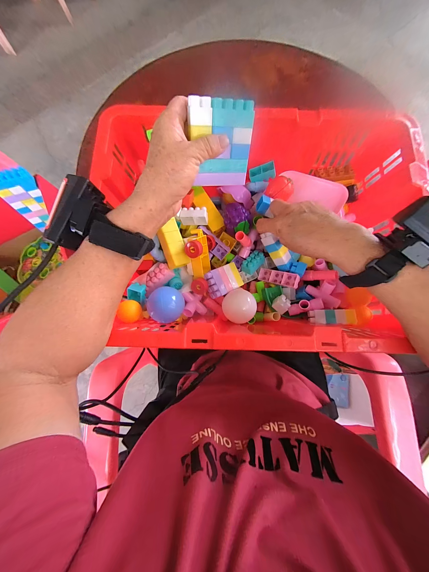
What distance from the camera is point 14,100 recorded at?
3.752ft

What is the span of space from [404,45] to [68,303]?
6.957 ft

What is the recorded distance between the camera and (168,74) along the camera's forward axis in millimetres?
498

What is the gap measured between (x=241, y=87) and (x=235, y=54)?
0.133m

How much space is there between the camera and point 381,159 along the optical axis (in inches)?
12.76

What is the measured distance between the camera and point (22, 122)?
1.102 m

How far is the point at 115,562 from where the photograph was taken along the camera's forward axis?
122mm

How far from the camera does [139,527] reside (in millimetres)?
142

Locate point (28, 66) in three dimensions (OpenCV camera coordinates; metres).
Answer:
(-1.107, -1.307, 1.167)

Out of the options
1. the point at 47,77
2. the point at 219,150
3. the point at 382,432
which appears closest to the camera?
the point at 219,150

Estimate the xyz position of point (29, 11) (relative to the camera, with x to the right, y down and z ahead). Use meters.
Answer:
(-1.119, -1.659, 1.184)

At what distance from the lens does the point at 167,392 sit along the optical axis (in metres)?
0.413

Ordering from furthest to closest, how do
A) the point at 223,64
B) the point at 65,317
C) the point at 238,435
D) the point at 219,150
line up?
the point at 223,64, the point at 238,435, the point at 219,150, the point at 65,317

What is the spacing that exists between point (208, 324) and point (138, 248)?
117 mm

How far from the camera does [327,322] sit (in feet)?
1.043

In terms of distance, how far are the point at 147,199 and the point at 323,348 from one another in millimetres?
255

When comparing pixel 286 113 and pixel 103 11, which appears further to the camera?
pixel 103 11

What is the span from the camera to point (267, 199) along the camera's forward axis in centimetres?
32.9

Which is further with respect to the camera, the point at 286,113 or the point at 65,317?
the point at 286,113

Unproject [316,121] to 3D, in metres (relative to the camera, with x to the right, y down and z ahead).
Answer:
(0.154, -0.249, 0.297)

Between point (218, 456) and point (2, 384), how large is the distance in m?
0.210

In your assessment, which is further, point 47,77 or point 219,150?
point 47,77

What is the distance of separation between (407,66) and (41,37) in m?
2.165
